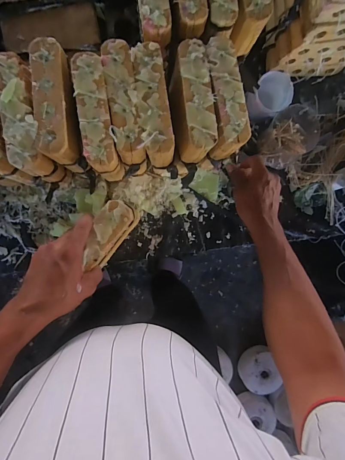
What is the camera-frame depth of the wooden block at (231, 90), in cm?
47.7
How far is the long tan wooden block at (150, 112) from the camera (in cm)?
47.2
